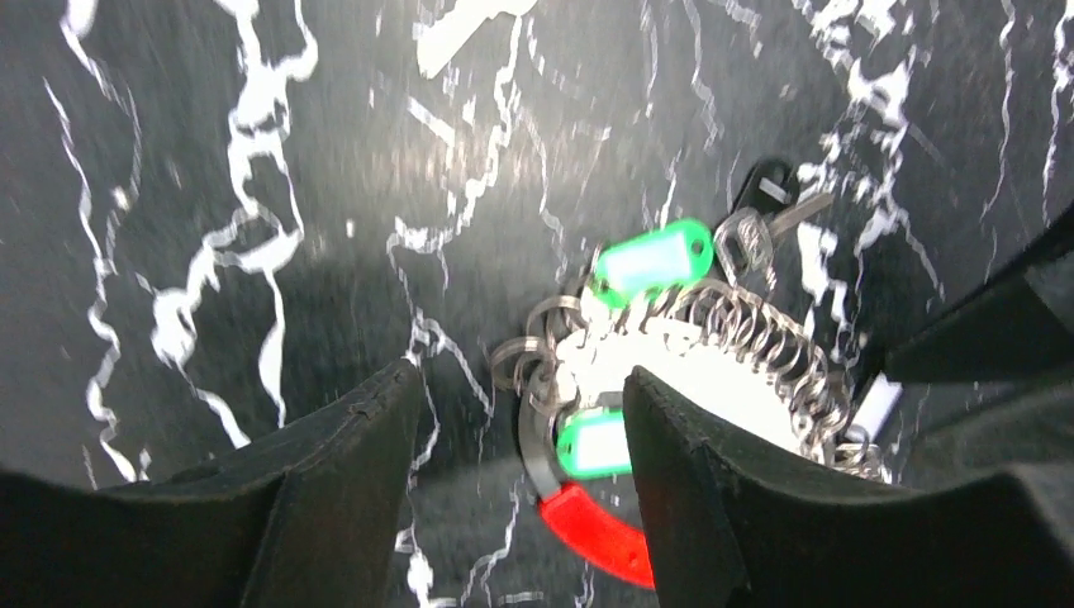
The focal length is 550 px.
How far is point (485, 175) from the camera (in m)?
0.174
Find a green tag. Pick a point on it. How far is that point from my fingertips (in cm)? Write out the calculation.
Where the fingertips would meet: pixel (518, 374), depth ≈ 14.9 cm
Green tag: pixel (661, 260), depth ≈ 18.9 cm
Ahead = object depth − fingertip depth = 18.9 − 14.9 = 4.0 cm
Right of the fingertips ≈ 4.9 cm
Down from the fingertips ≈ -3.5 cm
Distance = √(ahead² + right² + down²) = √(4.0² + 4.9² + (-3.5)²) = 7.2 cm
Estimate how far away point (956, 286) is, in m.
0.227
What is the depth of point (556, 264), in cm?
18.3
